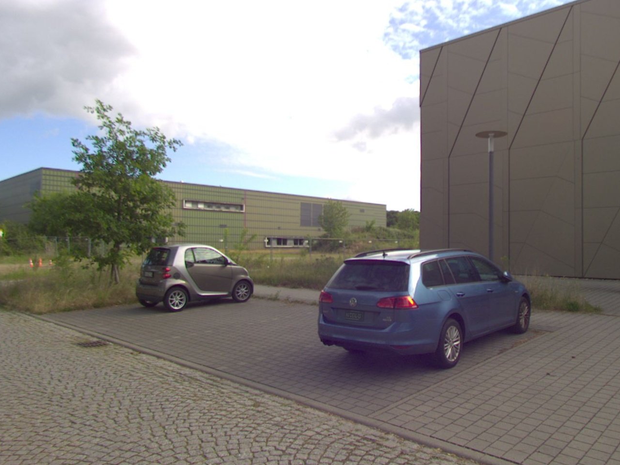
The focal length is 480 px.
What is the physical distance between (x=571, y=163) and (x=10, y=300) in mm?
18105

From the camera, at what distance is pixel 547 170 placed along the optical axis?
1736 cm

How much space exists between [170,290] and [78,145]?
5787 mm

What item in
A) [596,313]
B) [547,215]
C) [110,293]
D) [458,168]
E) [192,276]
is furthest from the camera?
[458,168]

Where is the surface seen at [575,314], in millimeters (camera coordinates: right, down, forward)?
(5459, 1648, 9436)

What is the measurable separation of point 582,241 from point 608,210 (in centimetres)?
134

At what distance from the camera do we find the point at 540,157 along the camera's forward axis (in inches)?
691

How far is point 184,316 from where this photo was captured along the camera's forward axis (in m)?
11.0

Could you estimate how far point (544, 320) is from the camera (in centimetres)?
900

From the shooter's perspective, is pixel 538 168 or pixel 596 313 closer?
pixel 596 313

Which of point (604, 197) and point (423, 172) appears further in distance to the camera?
point (423, 172)

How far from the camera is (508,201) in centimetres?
1841

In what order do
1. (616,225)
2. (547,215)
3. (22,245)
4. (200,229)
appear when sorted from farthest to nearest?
(200,229) > (22,245) > (547,215) > (616,225)

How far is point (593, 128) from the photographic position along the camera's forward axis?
53.3 ft

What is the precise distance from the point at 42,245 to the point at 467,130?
137 ft

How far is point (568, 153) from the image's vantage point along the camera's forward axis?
16.8 meters

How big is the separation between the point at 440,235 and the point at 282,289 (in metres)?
8.46

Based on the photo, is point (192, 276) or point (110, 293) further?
point (110, 293)

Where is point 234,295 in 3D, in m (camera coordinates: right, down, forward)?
(-1.94, 1.59, 12.68)

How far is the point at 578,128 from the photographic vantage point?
16.6 m

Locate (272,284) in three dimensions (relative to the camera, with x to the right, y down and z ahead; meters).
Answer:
(-1.26, 1.76, 16.81)

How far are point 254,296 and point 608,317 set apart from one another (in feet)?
29.2

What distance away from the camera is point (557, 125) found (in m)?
17.1
